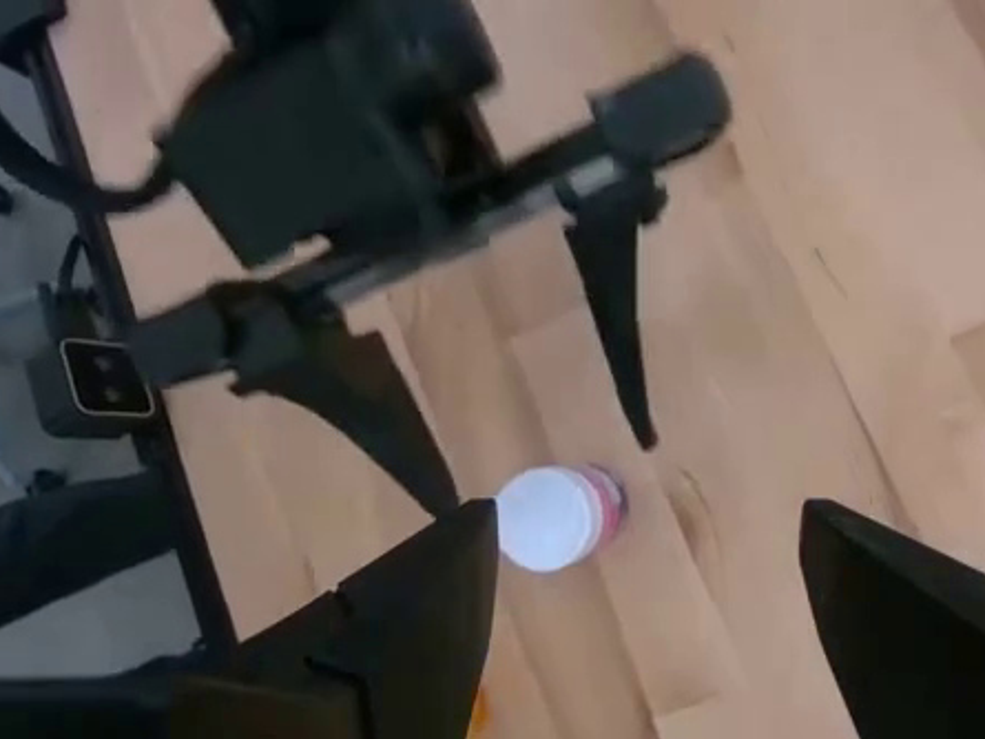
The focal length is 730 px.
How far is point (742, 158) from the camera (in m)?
0.335
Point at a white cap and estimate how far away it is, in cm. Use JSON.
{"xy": [547, 512], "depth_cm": 26.6}
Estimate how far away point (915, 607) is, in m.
0.076
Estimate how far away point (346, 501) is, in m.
0.372
